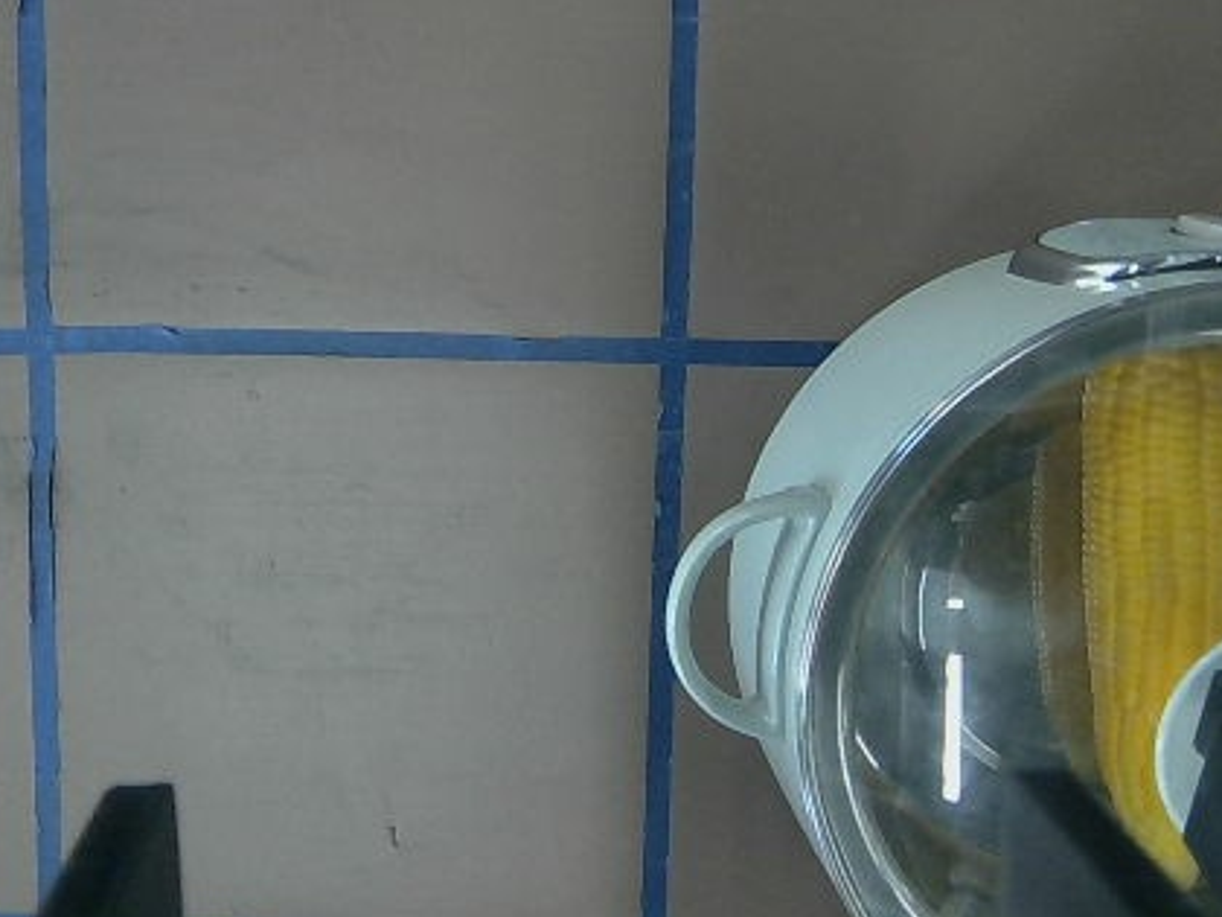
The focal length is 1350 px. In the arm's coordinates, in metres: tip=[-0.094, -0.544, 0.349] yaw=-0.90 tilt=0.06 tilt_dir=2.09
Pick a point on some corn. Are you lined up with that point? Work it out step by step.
Corn: pixel (1173, 414)
Going straight down, the gripper lands at: (559, 388)
Error right in the picture ≈ 0.184 m
Error up in the picture ≈ 0.005 m
Picture right, in the arm's axes = (cos(yaw), sin(yaw)) = (cos(-0.90), sin(-0.90)) = (0.622, -0.783)
Picture up, in the arm's axes = (-sin(yaw), cos(yaw)) = (0.783, 0.622)
Move = error right × picture right + error up × picture up = 0.184 × (0.622, -0.783) + 0.005 × (0.783, 0.622) = (0.118, -0.141) m
New position = tip + move = (-0.094, -0.544) + (0.118, -0.141) = (0.024, -0.685) m
Length of the move = √(0.118² + (-0.141)²) = 0.184 m
Lined up (within 0.02 m)? 0.184 ≥ 0.02, so no
